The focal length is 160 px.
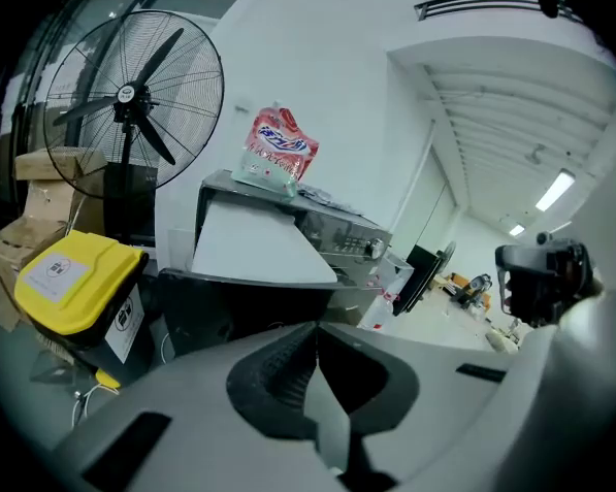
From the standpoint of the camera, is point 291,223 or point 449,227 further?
point 449,227

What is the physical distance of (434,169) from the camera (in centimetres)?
203.9

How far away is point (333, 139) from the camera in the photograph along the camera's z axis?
1.014 m

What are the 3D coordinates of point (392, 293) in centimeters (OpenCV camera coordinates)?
(90.5, 51.5, 150.6)

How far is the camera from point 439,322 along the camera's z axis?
6.069 feet

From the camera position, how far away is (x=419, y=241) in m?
2.785

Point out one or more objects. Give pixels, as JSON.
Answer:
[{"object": "drawer", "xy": [257, 247]}]

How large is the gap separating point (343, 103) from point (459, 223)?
494.6 cm

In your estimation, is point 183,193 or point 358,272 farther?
point 183,193

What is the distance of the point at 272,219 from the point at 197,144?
0.613 metres

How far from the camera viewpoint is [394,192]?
1592 mm

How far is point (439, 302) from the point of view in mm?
2516

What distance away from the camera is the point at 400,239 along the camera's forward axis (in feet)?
7.565

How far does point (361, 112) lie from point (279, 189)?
47.15 inches

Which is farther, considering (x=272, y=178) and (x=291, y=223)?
(x=272, y=178)

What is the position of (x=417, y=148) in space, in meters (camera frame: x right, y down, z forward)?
(1.309, -1.188, 1.442)

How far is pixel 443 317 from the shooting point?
201.6cm

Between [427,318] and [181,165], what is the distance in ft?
10.157
